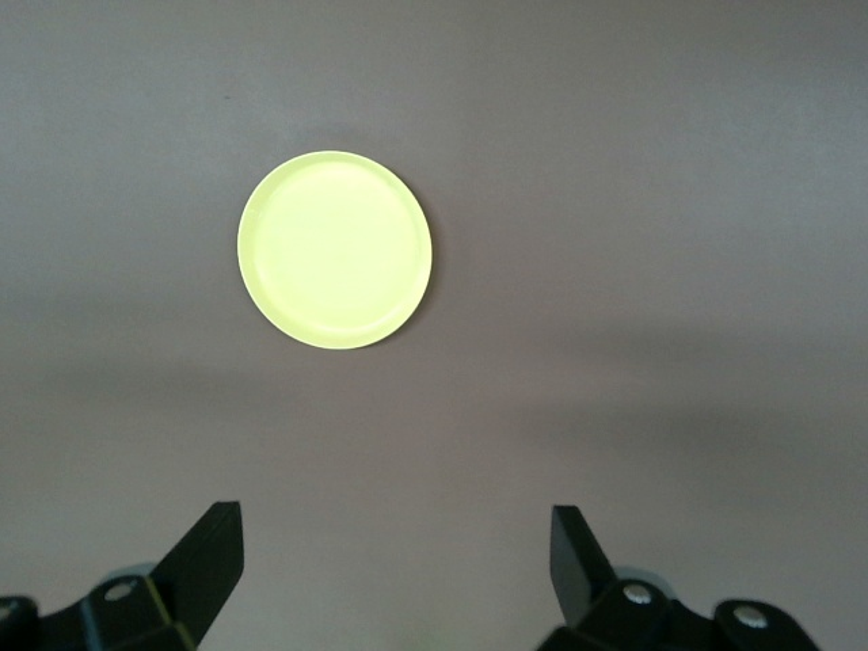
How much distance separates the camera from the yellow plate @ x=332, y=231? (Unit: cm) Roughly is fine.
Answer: around 50 cm
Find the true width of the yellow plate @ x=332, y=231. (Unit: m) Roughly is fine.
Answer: around 0.19 m
